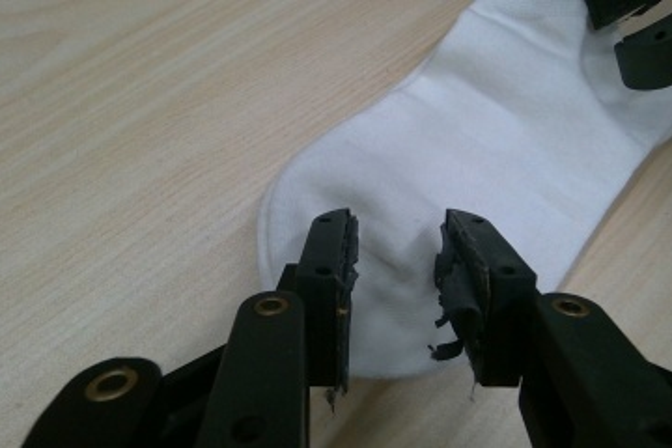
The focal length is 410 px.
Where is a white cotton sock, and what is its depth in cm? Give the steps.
Pixel: (510, 137)
Opposite edges: (398, 86), (562, 277)
Size in pixels = √((562 − 398)² + (277 − 86)²) = 252 px
Physical size ≈ 8.4 cm
Distance from the camera = focal length × physical size ÷ size in pixels = 410 × 8.4 ÷ 252 = 13.7 cm
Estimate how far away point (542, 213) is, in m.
0.128
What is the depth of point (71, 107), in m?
0.134
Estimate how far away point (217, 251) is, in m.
0.119
